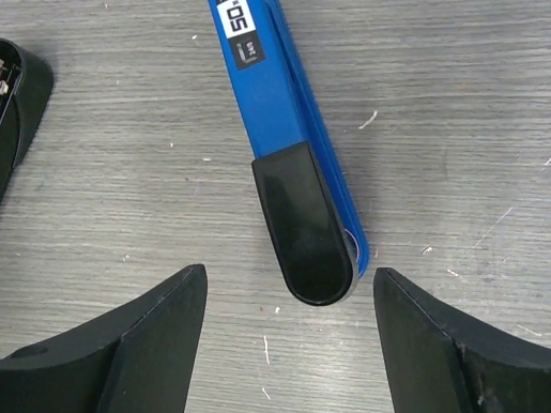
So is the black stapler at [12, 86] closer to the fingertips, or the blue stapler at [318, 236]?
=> The blue stapler
